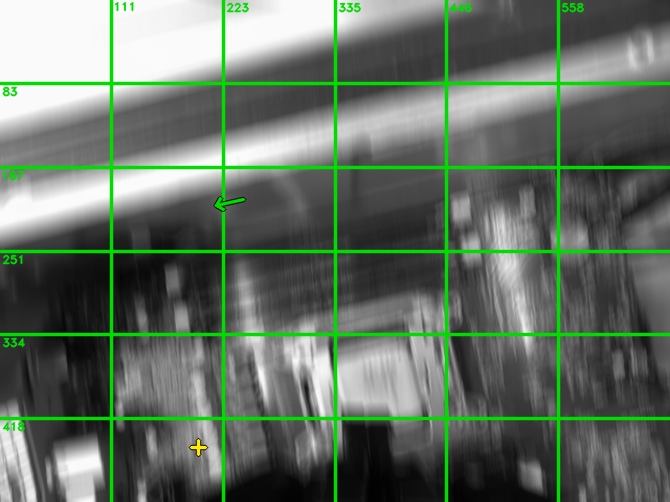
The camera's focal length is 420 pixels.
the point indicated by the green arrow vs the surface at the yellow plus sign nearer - the point indicated by the green arrow
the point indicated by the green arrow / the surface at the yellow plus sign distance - 14.3 centimeters
